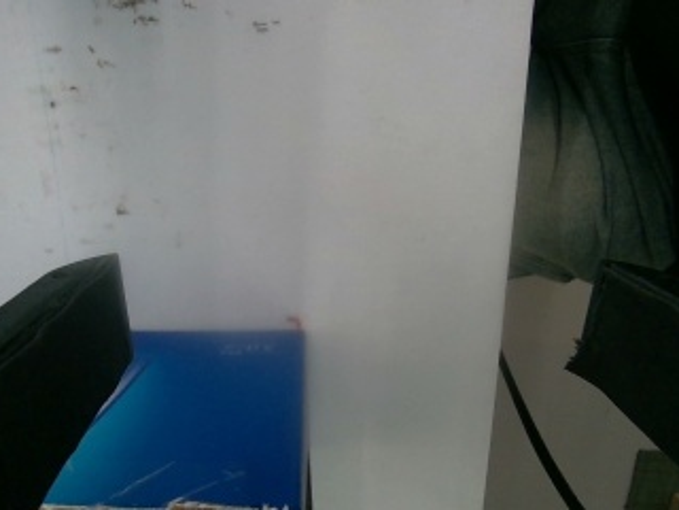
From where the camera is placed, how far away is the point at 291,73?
280 mm

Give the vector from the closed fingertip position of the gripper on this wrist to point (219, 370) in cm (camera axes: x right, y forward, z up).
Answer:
(-7.0, 14.5, -5.8)

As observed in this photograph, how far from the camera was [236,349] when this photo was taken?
28.6 centimetres

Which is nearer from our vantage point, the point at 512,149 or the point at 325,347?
the point at 512,149

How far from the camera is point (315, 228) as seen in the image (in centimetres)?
30.5

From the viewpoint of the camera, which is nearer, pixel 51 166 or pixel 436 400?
pixel 51 166

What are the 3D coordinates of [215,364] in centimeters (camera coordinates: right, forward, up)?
(-7.3, 26.6, -6.4)

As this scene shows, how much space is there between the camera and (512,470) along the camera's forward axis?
1.147 m

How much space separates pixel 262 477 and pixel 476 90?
248 mm

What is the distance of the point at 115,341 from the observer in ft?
0.281

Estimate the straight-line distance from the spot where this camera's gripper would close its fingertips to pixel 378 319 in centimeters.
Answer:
21.4

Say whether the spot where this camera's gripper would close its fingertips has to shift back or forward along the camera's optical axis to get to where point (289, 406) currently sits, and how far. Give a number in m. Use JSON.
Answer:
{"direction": "forward", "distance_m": 0.112}

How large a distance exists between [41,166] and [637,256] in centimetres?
48.5

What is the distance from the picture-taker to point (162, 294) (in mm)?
308

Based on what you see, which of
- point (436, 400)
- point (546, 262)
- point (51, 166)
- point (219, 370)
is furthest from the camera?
point (546, 262)

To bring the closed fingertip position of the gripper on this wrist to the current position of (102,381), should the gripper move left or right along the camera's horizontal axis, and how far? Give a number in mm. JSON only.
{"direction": "left", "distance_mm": 45}

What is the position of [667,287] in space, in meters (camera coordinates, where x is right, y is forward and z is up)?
(0.054, 0.079, -0.005)

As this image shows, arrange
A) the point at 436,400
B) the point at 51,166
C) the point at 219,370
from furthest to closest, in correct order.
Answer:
1. the point at 436,400
2. the point at 51,166
3. the point at 219,370

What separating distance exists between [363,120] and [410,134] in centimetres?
3.1

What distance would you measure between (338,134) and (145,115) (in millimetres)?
121

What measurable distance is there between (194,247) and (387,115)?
0.496 ft

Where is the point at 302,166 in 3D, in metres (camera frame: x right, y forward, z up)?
(-0.024, 0.294, 0.056)

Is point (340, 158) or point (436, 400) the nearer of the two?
point (340, 158)

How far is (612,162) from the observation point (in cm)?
39.8

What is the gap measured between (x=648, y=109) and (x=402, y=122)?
0.716 feet

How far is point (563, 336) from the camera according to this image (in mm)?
1063

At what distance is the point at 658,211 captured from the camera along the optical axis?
404 millimetres
